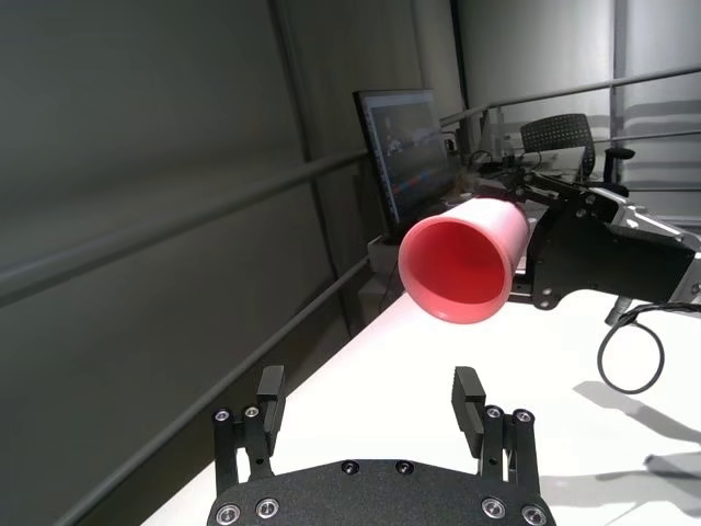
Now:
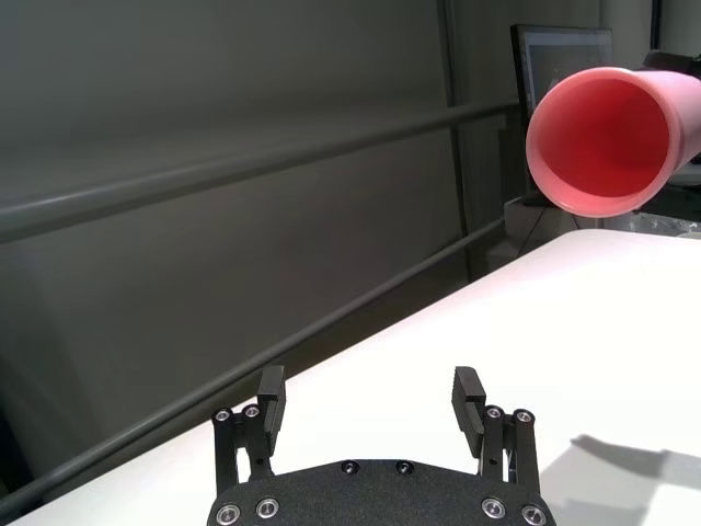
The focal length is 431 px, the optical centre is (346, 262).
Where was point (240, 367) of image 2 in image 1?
[123, 469]
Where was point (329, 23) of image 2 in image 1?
[178, 88]
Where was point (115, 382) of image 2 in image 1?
out of view
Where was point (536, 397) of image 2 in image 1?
[430, 447]
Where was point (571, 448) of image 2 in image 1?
hidden
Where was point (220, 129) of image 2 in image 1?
[67, 206]
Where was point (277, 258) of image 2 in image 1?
[149, 333]
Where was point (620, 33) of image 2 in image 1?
[437, 85]
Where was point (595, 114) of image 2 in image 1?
[448, 228]
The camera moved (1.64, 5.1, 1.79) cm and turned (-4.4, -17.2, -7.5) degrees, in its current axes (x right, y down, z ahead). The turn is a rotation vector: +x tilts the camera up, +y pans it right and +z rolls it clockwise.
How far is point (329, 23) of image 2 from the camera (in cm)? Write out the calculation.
Match in image 1: (178, 88)
Lens distortion: small
Without the rotation = (178, 88) rotated by (4.4, 17.2, 7.5) degrees = (337, 48)
Shift in y = 48 - 23 = 25 px
Pixels from centre = 48 - 262 = -214 px
Depth = (focal length * move down - pixels from centre * move ahead) / shift = (431 * 5.1 - (-214) * 1.79) / 25 = (2198.1 - (-383.06)) / 25 = 2581.16 / 25 = 103.2 cm
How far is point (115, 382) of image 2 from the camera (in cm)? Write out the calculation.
Match in image 1: out of view, so can't triangulate
Estimated depth ~ 80.2 cm
